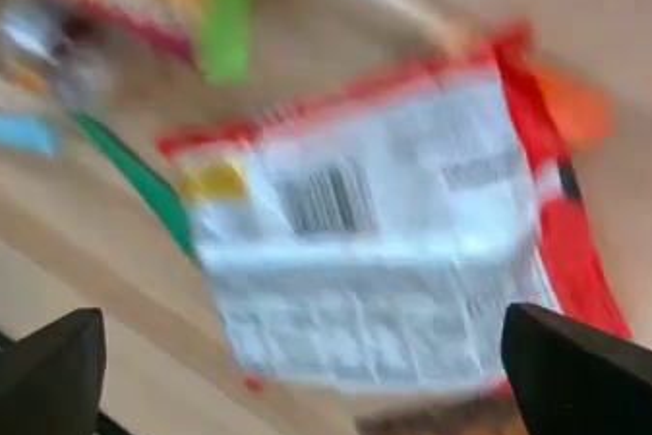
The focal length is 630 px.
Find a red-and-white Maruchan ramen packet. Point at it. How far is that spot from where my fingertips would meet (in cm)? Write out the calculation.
Where the fingertips would meet: pixel (320, 340), depth ≈ 10.9 cm
Red-and-white Maruchan ramen packet: pixel (385, 209), depth ≈ 18.8 cm
Ahead = object depth - fingertip depth = 18.8 - 10.9 = 7.9 cm
Right of the fingertips ≈ 2.7 cm
Down from the fingertips ≈ -2.5 cm
Straight-line distance = √(ahead² + right² + down²) = √(7.9² + 2.7² + (-2.5)²) = 8.7 cm
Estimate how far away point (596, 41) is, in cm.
18.5
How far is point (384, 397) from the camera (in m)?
0.27
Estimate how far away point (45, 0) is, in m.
0.23
